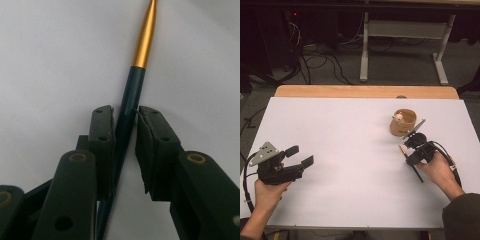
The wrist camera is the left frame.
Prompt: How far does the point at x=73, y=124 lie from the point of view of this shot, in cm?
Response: Looking through the camera, the point at x=73, y=124 is about 10.8 centimeters away.

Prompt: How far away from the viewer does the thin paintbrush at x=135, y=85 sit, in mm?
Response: The camera is separated from the thin paintbrush at x=135, y=85 by 102 millimeters.

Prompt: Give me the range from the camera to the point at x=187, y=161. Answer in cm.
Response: From the lens, the point at x=187, y=161 is about 6.9 centimeters away.

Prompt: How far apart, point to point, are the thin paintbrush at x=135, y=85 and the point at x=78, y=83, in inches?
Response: In the real scene, the thin paintbrush at x=135, y=85 and the point at x=78, y=83 are separated by 1.1 inches, point to point.

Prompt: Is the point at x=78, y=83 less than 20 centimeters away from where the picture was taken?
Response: yep

